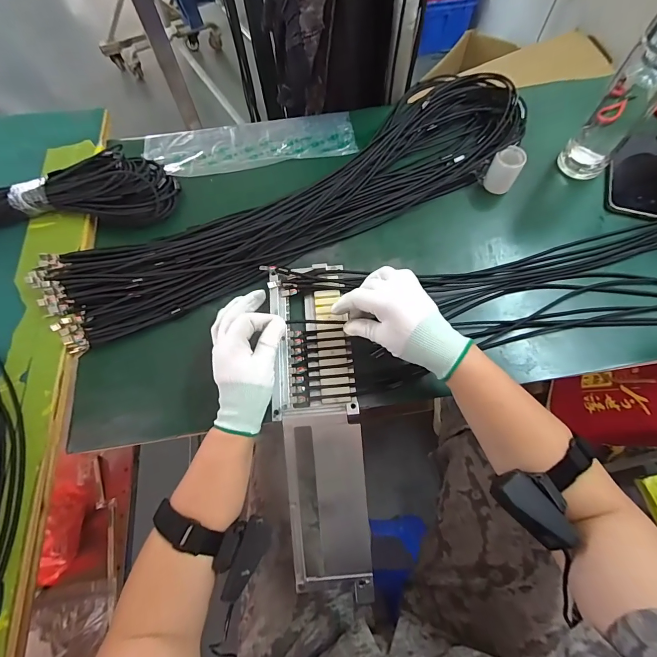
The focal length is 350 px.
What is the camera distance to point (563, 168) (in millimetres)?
537

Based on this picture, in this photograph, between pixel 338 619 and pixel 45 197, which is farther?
pixel 45 197

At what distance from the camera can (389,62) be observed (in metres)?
0.545

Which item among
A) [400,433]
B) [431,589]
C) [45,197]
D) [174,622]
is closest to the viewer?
[174,622]

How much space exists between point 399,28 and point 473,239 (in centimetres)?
31.7

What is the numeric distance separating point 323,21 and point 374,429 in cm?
91.2

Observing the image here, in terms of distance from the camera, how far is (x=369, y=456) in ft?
3.378

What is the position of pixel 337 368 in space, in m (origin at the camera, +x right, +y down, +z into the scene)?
(0.011, 0.049, 0.429)

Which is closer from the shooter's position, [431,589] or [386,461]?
[431,589]

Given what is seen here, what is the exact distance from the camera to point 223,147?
573mm

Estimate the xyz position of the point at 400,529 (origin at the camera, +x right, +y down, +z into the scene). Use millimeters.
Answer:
(183, 512, 901)

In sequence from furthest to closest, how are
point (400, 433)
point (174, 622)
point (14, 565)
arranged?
point (400, 433), point (14, 565), point (174, 622)

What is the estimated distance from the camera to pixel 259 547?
0.339 meters

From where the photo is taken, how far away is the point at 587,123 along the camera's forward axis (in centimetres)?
49.9

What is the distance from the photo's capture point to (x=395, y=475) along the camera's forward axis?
102.0cm

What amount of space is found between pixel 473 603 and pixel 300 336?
35.6 centimetres

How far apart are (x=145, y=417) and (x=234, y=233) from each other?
260mm

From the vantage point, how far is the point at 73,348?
17.46 inches

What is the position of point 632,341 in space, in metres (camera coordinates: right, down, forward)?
(0.448, 0.019, 0.520)

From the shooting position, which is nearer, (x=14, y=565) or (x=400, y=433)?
(x=14, y=565)

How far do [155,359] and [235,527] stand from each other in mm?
225

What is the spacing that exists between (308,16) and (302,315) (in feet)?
1.319

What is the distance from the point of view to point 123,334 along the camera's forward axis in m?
0.454
